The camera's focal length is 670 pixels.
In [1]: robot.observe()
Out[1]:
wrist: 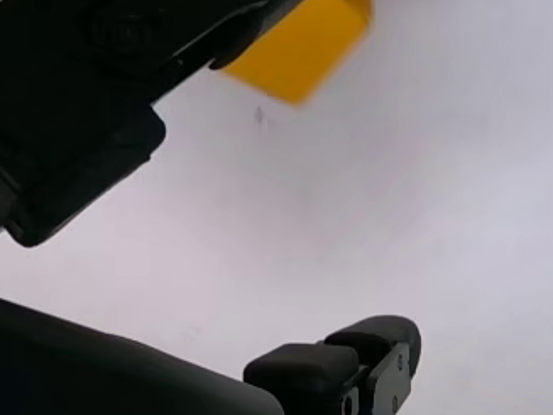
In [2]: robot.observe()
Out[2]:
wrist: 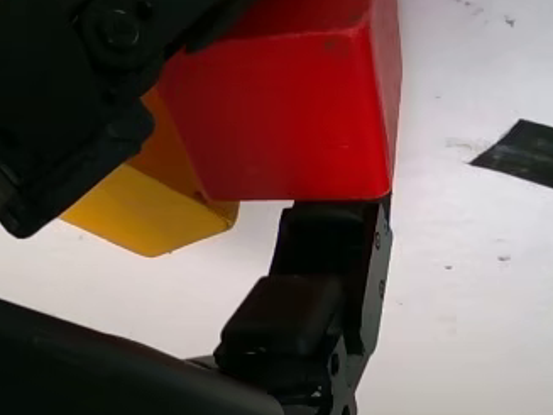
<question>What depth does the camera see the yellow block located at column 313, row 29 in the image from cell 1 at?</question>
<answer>Depth: 22.2 centimetres.</answer>
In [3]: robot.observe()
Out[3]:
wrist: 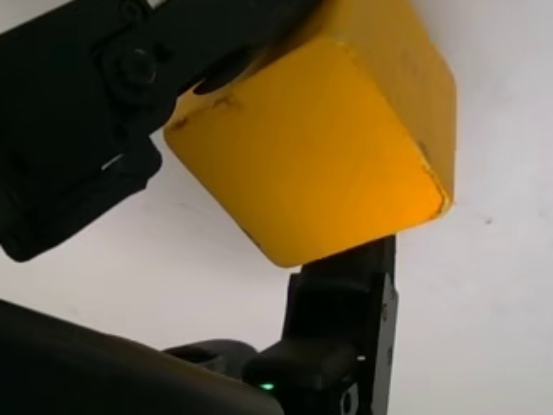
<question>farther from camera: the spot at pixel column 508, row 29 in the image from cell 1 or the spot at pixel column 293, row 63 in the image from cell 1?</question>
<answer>the spot at pixel column 508, row 29 in the image from cell 1</answer>
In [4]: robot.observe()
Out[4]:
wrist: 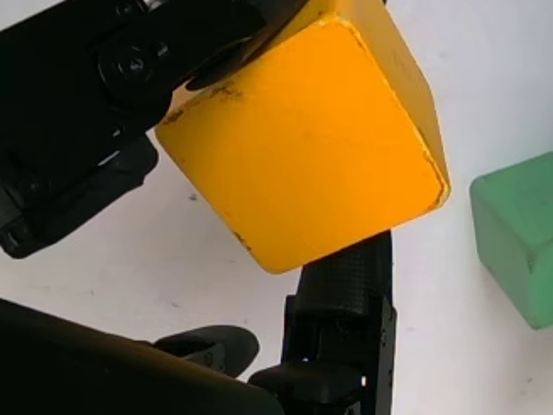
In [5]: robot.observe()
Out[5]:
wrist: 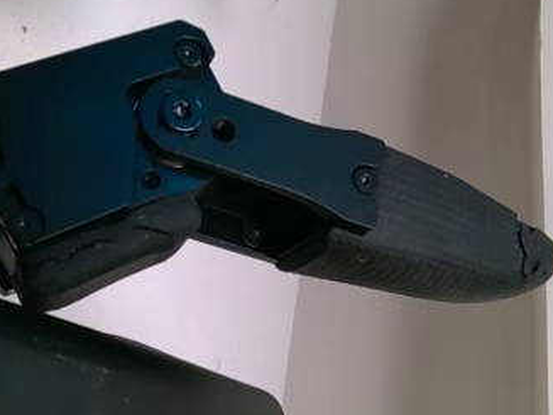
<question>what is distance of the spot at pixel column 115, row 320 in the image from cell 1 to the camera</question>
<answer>Maybe 49.7 centimetres.</answer>
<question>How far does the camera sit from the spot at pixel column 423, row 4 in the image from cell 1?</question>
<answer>I'd say 27.1 centimetres.</answer>
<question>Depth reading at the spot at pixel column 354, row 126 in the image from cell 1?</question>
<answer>Maybe 32.5 centimetres.</answer>
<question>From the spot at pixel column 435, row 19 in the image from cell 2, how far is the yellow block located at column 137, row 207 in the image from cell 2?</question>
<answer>Straight line: 9.5 centimetres.</answer>
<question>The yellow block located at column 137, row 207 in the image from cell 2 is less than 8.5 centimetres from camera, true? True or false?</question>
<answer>false</answer>
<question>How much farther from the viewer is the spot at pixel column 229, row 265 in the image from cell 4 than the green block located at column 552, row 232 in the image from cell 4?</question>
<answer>I'd say 4.0 centimetres.</answer>
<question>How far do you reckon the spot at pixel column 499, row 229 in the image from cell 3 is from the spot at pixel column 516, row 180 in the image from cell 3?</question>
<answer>Around 3.2 centimetres.</answer>
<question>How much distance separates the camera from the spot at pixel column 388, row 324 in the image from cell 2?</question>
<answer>Around 39.7 centimetres.</answer>
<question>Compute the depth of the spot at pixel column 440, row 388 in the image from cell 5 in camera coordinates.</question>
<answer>Somewhere near 75.9 centimetres.</answer>
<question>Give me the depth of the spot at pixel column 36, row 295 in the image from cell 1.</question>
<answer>Roughly 47.5 centimetres.</answer>
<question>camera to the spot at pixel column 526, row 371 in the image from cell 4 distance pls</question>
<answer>Approximately 36.2 centimetres.</answer>
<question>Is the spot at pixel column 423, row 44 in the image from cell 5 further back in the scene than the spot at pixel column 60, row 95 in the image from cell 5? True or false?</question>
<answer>true</answer>
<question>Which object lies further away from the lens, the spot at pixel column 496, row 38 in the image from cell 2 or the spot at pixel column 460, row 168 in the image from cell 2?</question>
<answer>It's the spot at pixel column 460, row 168 in the image from cell 2.</answer>
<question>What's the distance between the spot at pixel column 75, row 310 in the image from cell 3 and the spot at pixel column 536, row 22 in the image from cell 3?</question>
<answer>It's about 33.8 centimetres.</answer>
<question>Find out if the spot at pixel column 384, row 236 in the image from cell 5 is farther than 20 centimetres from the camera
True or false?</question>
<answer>false</answer>
